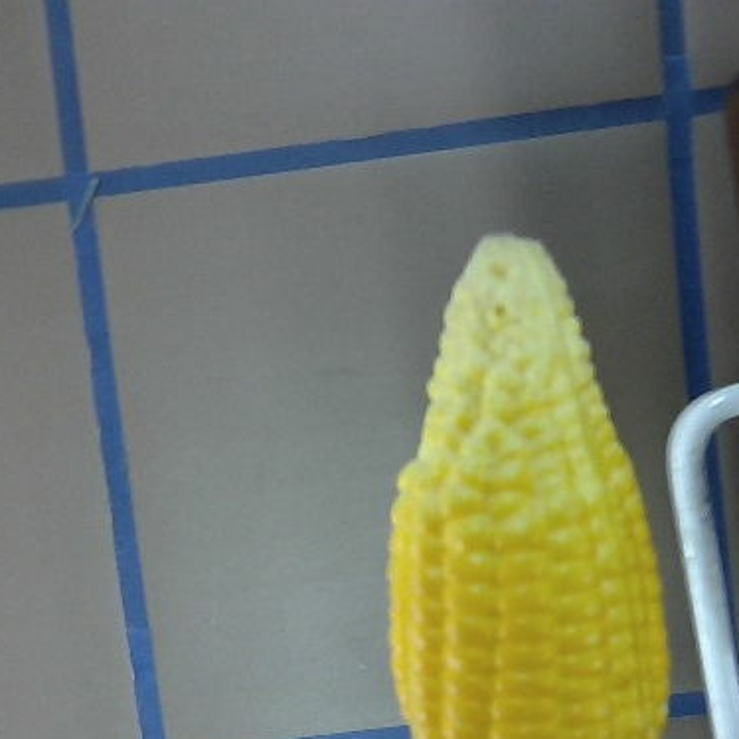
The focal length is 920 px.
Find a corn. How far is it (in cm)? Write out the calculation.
Pixel: (530, 653)
Edge pixels: (392, 596), (659, 588)
Span in the image = √((659 - 392)² + (596 - 588)²) = 267 px
Physical span ≈ 4.0 cm
Depth = focal length · physical span / span in the image = 920 · 4.0 / 267 = 13.8 cm
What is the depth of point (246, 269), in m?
0.375
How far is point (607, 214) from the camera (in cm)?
36.8
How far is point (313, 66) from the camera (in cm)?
36.8
